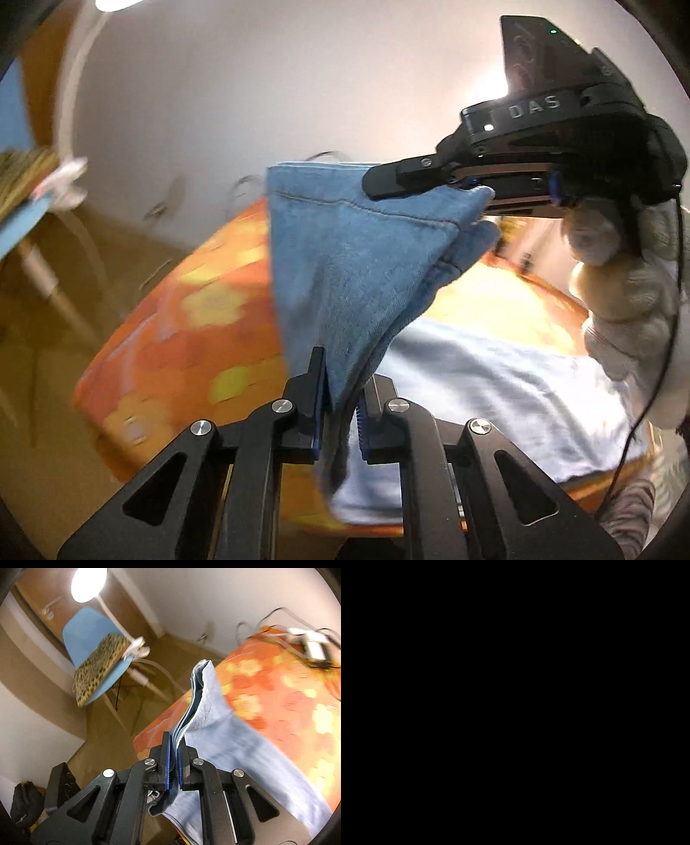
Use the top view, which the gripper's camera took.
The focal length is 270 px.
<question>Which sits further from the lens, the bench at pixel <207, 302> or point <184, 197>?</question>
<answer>Point <184, 197></answer>
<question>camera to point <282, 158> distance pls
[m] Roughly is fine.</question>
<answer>0.58 metres</answer>
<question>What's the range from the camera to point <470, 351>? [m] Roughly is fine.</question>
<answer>0.27 metres</answer>
